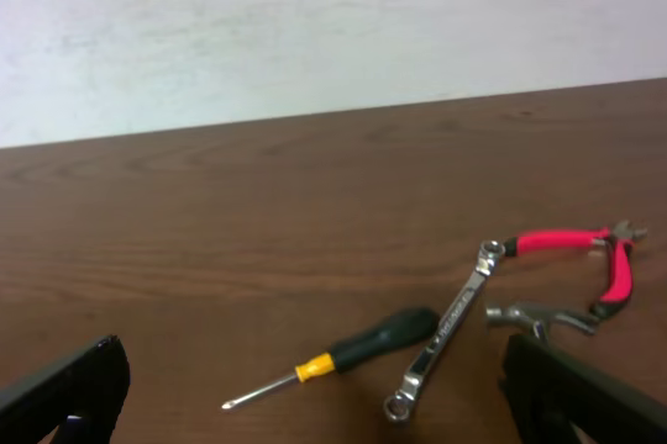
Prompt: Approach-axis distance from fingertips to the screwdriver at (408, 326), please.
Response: 13.8 centimetres

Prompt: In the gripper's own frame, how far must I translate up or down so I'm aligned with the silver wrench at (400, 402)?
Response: down: 12.6 centimetres

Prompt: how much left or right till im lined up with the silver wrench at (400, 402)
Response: right: 5.5 centimetres

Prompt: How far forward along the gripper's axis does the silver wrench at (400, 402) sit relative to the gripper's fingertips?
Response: 9.9 centimetres

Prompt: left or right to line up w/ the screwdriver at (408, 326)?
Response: right

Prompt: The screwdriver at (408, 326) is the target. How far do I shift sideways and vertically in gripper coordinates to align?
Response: right: 6.5 centimetres / down: 10.1 centimetres

